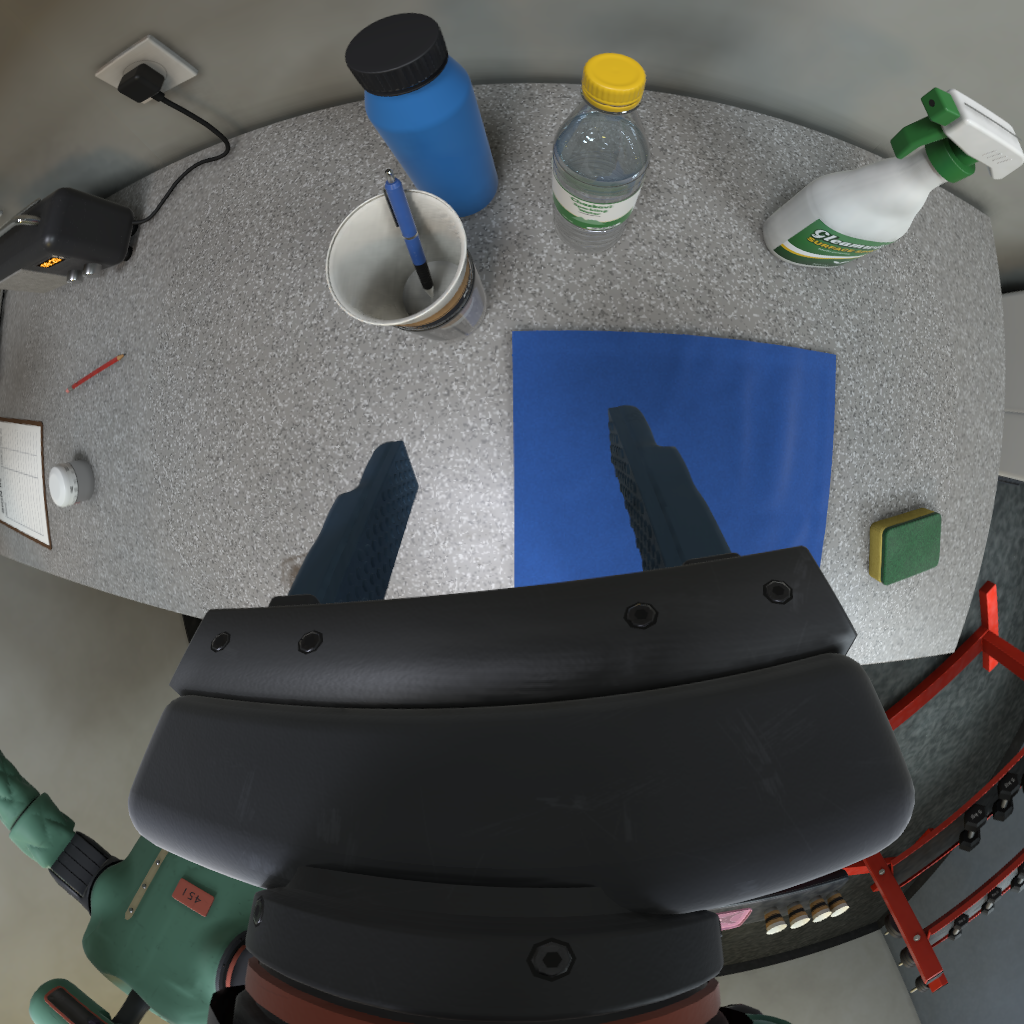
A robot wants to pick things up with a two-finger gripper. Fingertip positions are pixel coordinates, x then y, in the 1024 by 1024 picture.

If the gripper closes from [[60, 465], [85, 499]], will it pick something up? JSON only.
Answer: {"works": true}

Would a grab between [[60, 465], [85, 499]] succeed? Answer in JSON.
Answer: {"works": true}

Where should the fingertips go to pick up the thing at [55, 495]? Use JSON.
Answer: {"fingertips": [[68, 454], [77, 510]]}

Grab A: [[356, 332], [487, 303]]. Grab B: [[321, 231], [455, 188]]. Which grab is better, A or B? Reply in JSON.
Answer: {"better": "B", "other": "slips"}

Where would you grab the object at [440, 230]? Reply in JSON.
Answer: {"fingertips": [[318, 252], [447, 190]]}

